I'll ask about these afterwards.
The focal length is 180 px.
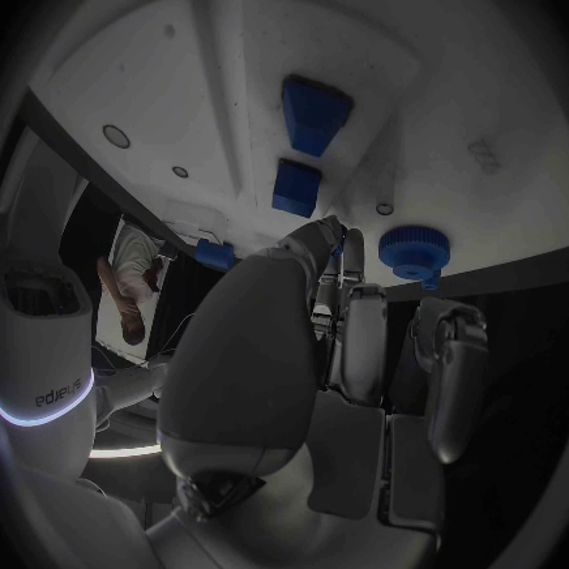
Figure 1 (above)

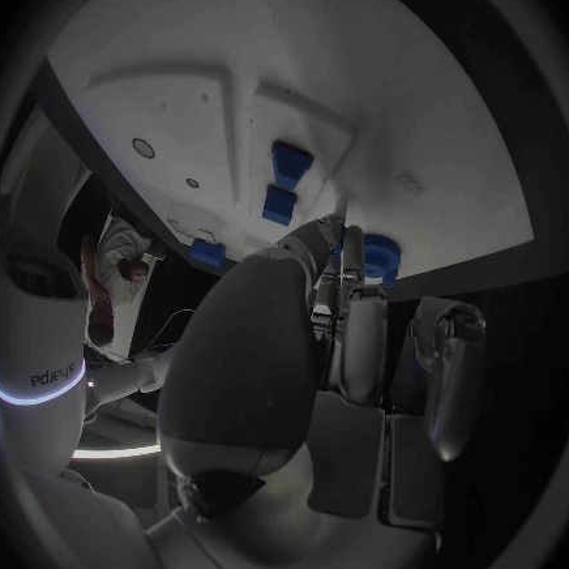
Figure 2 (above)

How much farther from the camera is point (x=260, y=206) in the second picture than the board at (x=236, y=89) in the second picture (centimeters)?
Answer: 8.2 centimetres
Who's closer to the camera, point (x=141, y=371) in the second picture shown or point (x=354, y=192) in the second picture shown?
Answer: point (x=354, y=192) in the second picture shown
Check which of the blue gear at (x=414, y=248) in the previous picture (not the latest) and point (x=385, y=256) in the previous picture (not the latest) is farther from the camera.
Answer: point (x=385, y=256) in the previous picture (not the latest)
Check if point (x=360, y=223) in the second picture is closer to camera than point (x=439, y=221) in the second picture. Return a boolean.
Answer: false
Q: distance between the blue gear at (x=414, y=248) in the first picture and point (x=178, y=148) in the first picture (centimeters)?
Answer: 16.5 centimetres
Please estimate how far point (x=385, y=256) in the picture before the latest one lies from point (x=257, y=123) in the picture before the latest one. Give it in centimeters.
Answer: 12.4 centimetres
